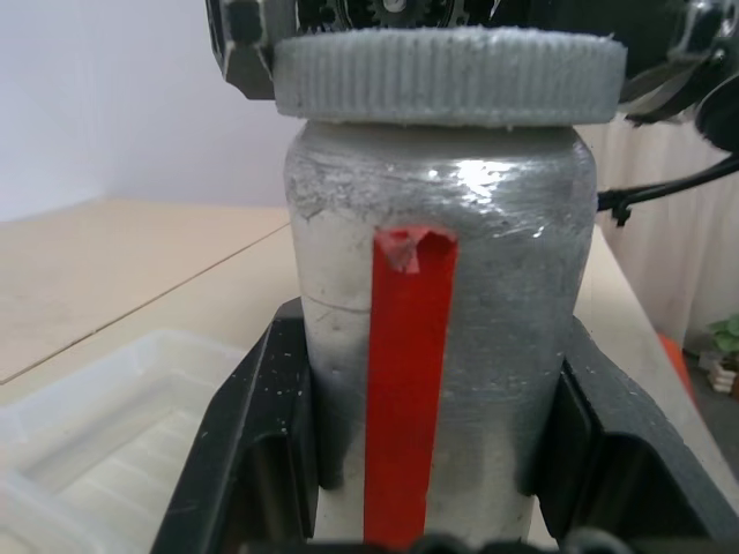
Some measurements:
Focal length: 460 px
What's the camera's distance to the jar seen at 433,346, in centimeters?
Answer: Depth: 5.7 cm.
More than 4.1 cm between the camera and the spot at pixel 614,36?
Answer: Yes.
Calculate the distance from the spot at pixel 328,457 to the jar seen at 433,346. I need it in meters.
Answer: ~0.029 m
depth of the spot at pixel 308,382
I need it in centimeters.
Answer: Somewhere near 6.9 cm.
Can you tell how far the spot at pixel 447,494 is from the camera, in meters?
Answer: The spot at pixel 447,494 sits about 0.067 m away.
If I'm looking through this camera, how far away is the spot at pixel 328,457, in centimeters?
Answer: The depth is 7.3 cm.
